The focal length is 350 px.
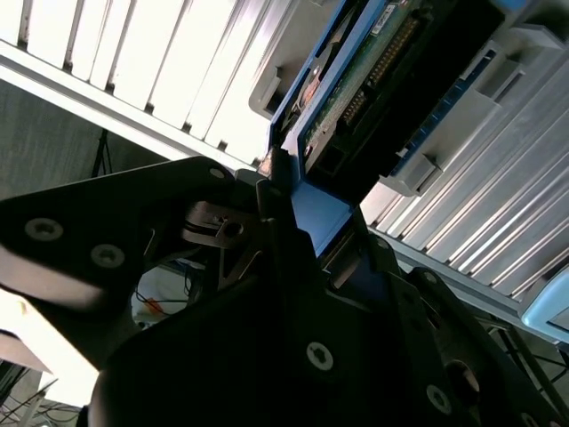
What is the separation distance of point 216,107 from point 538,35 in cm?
28.0

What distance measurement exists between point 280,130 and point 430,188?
0.770 ft

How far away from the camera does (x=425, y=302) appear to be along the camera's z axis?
11.0 cm

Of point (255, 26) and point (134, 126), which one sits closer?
point (255, 26)

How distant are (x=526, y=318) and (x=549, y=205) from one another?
150mm

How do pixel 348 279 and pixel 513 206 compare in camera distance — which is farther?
pixel 513 206

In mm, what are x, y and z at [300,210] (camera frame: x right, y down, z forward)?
(6, 0, 131)

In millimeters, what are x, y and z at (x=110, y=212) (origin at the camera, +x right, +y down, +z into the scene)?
(-39, 0, 79)

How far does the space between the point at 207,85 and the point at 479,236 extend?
14.07 inches

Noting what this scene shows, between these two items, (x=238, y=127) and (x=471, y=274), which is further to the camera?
(x=471, y=274)

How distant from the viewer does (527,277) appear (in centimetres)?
46.1

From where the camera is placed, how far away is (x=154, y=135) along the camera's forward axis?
0.362 metres

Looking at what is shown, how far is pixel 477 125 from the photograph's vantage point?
1.149 ft

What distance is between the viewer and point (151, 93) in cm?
34.0

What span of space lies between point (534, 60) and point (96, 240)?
39.3cm

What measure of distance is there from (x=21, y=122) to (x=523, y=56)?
1.366m

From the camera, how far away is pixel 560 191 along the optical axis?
1.293 ft

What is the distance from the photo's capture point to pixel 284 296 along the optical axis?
0.073m

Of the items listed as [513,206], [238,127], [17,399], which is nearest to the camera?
[238,127]

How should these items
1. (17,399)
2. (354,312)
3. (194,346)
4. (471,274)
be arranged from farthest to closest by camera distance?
(17,399) > (471,274) > (354,312) > (194,346)

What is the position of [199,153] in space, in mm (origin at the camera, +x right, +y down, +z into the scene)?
(-89, -61, 373)

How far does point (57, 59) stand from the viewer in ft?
1.049

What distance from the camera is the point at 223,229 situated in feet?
0.357
